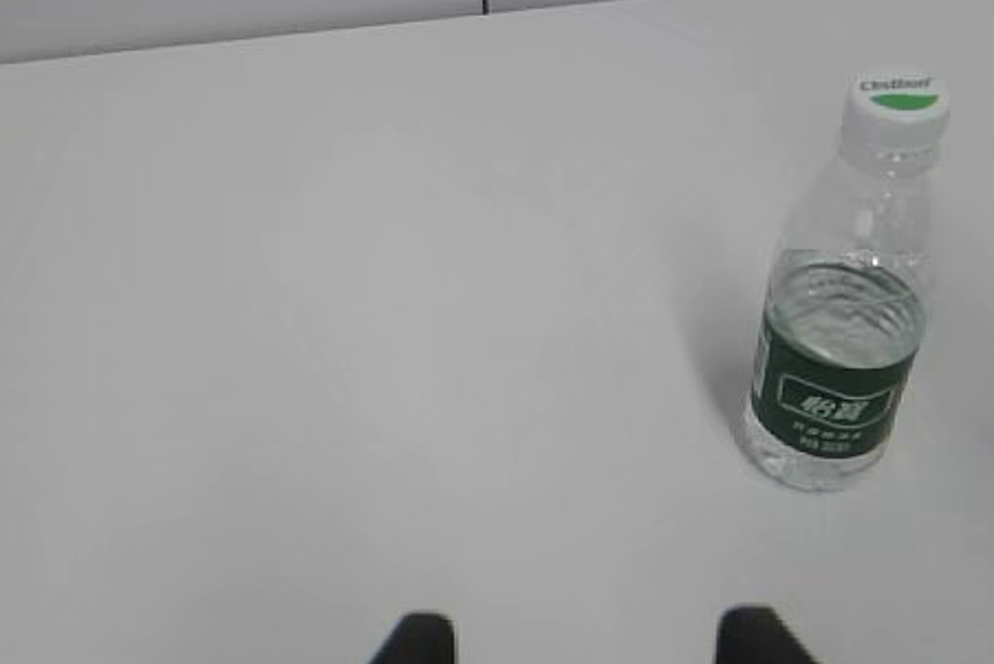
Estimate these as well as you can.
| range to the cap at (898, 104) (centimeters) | 32.7 |
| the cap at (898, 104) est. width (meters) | 0.030 |
